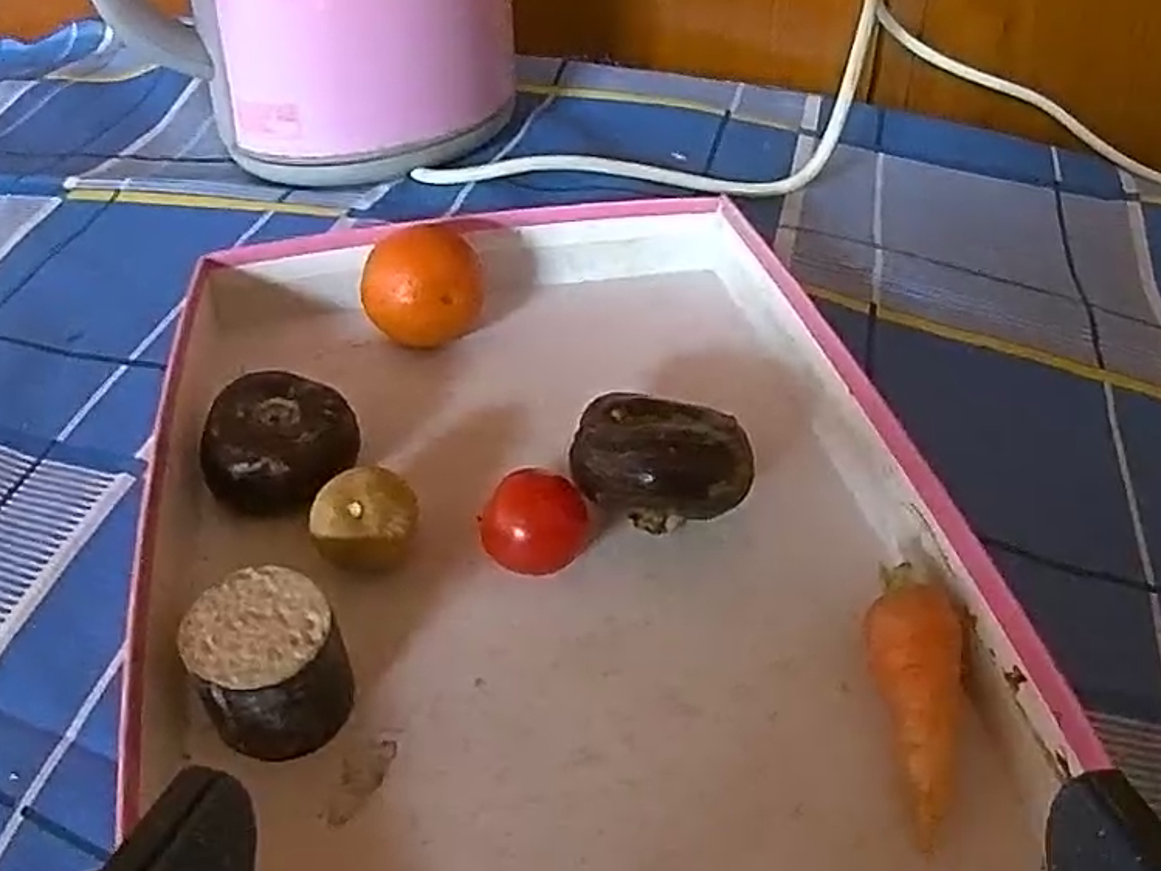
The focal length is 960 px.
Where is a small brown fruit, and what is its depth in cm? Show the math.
Location: (363, 518)
Edges: (307, 518), (419, 518)
Span in the image = 419 - 307 = 112 px
Physical span ~ 2.7 cm
Distance = focal length * physical span / span in the image = 960 * 2.7 / 112 = 23.1 cm
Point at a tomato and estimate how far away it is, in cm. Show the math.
Location: (533, 518)
Edges: (493, 563), (572, 484)
Span in the image = sqrt((572 - 493)**2 + (563 - 484)**2) = 112 px
Physical span ~ 2.7 cm
Distance = focal length * physical span / span in the image = 960 * 2.7 / 112 = 23.1 cm
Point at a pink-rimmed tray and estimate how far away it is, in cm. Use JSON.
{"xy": [1011, 651], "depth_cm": 20.0}
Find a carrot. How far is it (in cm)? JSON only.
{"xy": [918, 685], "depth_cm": 20.3}
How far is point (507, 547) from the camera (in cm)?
22.5
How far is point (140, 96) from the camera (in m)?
0.476
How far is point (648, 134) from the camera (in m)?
0.437
